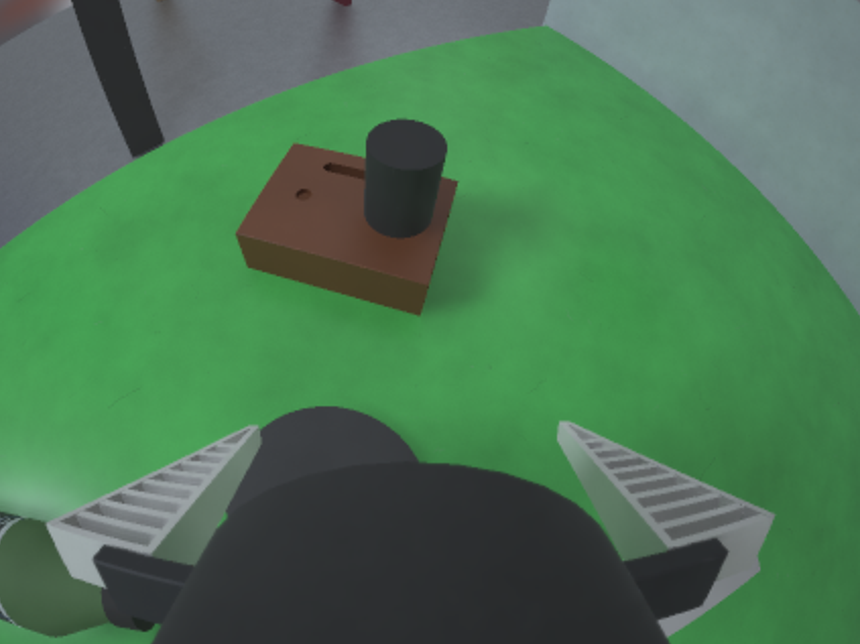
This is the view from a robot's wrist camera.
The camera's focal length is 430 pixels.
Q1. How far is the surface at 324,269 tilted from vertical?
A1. About 0 deg

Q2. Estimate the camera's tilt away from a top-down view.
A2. About 28 deg

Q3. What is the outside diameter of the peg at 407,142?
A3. About 3.7 centimetres

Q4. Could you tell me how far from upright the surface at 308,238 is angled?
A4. About 89 deg

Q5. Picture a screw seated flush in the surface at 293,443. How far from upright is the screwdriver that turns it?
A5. About 0 deg

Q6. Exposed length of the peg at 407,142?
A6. About 4.7 centimetres

